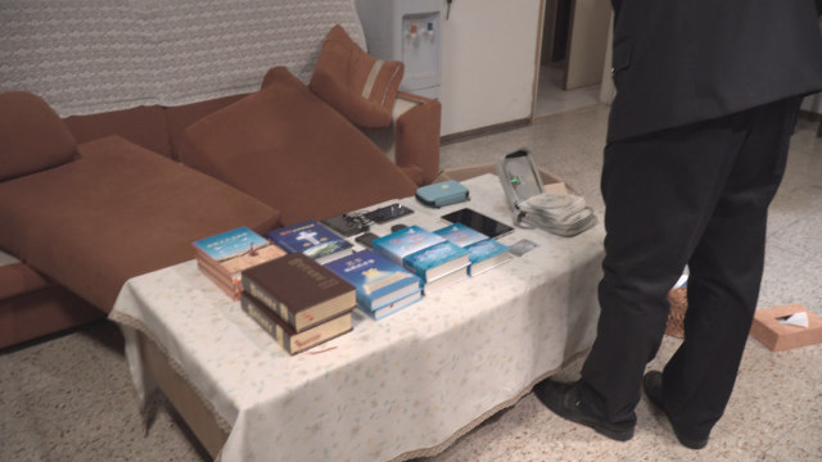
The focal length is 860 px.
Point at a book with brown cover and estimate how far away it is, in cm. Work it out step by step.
Position in the image: (299, 290)
Endpoints: (242, 276), (356, 303)
Size in the image = √((356 − 242)² + (303 − 276)²) = 117 px
Real size ≈ 23.7 cm
Depth = focal length × real size / size in the image = 860 × 23.7 / 117 = 174.2 cm
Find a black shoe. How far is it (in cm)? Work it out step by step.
Position in the image: (577, 411)
Endpoints: (536, 385), (629, 438)
Size in the image = √((629 − 536)² + (438 − 385)²) = 107 px
Real size ≈ 26.9 cm
Depth = focal length × real size / size in the image = 860 × 26.9 / 107 = 216.2 cm
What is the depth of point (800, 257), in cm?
300.3
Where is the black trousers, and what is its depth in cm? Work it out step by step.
Position in the image: (678, 231)
Endpoints: (635, 419), (727, 116)
Size in the image = √((727 − 635)² + (419 − 116)²) = 317 px
Real size ≈ 68.9 cm
Depth = focal length × real size / size in the image = 860 × 68.9 / 317 = 186.9 cm
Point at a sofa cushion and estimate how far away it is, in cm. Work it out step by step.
Position in the image: (293, 153)
Endpoints: (193, 125), (414, 189)
Size in the image = √((414 − 193)² + (189 − 125)²) = 230 px
Real size ≈ 74.6 cm
Depth = focal length × real size / size in the image = 860 × 74.6 / 230 = 278.9 cm
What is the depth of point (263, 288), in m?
1.733
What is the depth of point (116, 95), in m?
2.907
